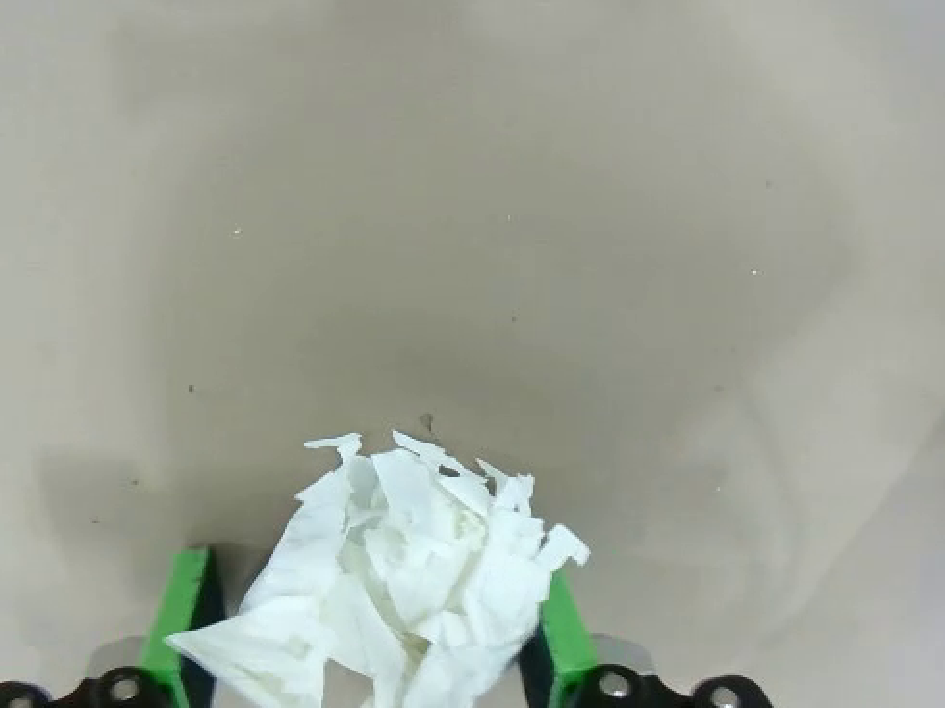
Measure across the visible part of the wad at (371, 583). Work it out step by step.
Actual size ≈ 4.9 cm
Edges: (289, 522), (499, 678)
Size in pixels = sqrt((499 - 289)^2 + (678 - 522)^2) = 262 px
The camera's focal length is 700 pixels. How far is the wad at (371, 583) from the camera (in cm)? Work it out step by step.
Depth = focal length * actual size / size in pixels = 700 * 4.9 / 262 = 13.1 cm
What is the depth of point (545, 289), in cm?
11.4
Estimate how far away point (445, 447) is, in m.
0.13
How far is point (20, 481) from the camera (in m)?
0.13
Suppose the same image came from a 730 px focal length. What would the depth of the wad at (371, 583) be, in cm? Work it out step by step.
Depth = focal length * actual size / size in pixels = 730 * 4.9 / 262 = 13.7 cm
